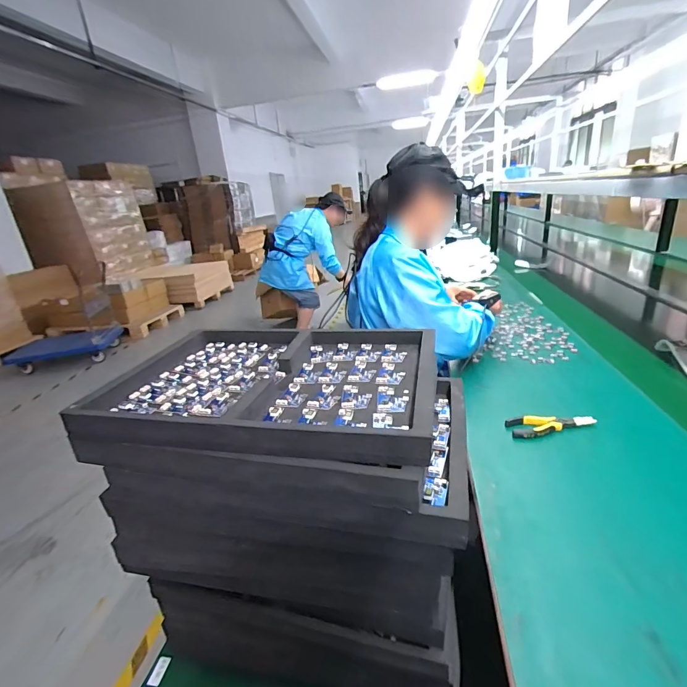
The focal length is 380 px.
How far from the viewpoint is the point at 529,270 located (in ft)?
6.239

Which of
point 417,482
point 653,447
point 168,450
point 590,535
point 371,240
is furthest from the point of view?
point 371,240

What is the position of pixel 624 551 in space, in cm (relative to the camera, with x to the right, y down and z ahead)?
(36.0, 26.6, 48.8)

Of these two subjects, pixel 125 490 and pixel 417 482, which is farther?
pixel 125 490

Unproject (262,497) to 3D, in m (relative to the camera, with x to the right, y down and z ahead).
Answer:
(-0.091, 0.174, 0.431)

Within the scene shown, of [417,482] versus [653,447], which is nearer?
[417,482]

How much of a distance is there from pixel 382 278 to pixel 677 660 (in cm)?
79.9

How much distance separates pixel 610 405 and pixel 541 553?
15.51 inches

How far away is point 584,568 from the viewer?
47.4 cm

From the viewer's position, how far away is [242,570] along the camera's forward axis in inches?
19.08

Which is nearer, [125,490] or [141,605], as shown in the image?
[125,490]

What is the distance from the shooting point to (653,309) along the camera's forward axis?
6.386 ft

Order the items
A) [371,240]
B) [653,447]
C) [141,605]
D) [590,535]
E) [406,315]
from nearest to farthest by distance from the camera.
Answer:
[590,535]
[653,447]
[406,315]
[371,240]
[141,605]

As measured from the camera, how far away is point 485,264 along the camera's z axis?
182.4 centimetres

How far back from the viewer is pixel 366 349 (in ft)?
1.983

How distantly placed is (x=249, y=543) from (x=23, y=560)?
57.03 inches

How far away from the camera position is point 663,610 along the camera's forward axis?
41.8 cm

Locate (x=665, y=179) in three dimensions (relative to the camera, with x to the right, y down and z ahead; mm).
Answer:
(592, -301, 700)

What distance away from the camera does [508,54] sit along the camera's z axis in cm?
175.7

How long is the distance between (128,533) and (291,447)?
0.276 metres

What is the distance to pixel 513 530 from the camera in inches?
21.01

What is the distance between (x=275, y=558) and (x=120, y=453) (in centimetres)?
22.4

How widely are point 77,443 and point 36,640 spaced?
1142 millimetres
